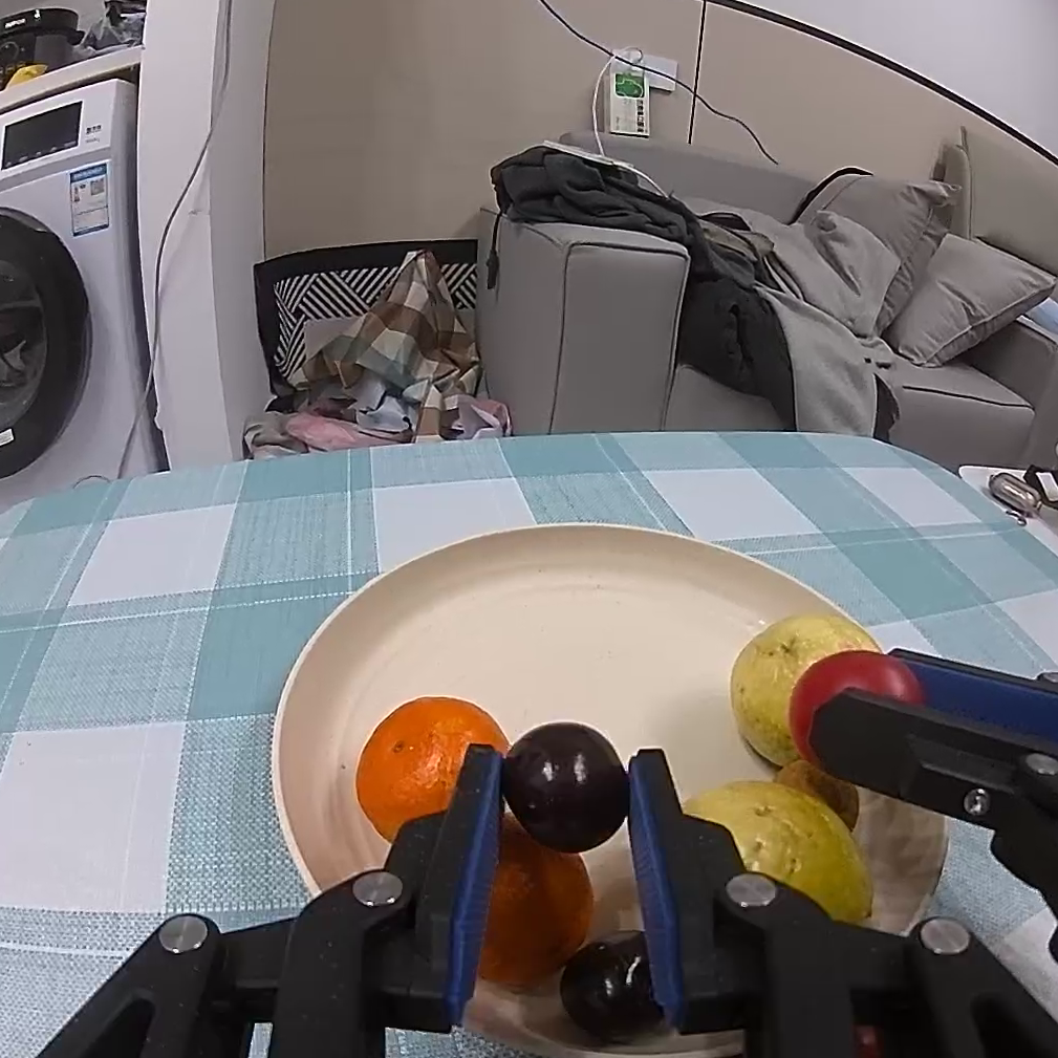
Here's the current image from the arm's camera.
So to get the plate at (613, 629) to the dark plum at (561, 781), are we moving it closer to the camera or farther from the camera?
closer
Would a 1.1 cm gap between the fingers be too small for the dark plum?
yes
